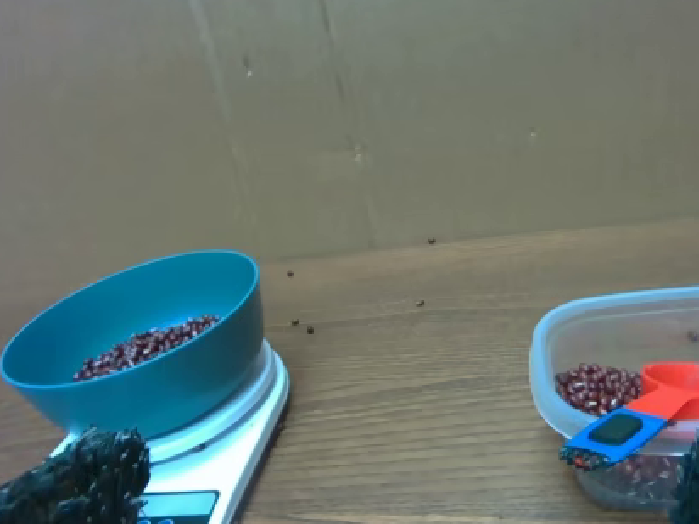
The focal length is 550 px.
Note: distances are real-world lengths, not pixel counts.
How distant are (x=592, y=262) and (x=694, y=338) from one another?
8.25 inches

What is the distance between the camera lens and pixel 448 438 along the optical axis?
35.1cm

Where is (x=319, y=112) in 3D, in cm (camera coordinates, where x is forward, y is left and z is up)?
(60.7, 3.0, 16.2)

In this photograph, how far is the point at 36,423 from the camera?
49.2cm

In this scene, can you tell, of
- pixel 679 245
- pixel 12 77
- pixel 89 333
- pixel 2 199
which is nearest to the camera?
pixel 89 333

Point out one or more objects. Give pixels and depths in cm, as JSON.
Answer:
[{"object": "brown board wall", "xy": [560, 95], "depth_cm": 53.2}]

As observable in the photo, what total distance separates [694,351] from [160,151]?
1.951 ft

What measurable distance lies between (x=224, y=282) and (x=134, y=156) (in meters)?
0.316

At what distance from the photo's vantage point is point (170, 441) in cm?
35.7

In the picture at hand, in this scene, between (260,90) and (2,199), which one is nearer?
(260,90)

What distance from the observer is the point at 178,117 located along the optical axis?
65.3 cm

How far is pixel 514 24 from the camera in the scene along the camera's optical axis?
1.695 feet

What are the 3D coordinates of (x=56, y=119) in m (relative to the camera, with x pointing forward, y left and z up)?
(0.695, 0.343, 0.169)

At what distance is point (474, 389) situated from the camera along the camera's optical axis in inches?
15.23

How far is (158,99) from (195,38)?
0.086m

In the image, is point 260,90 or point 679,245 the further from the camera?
point 260,90

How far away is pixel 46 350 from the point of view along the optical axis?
41.4 centimetres

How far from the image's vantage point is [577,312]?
1.038 ft
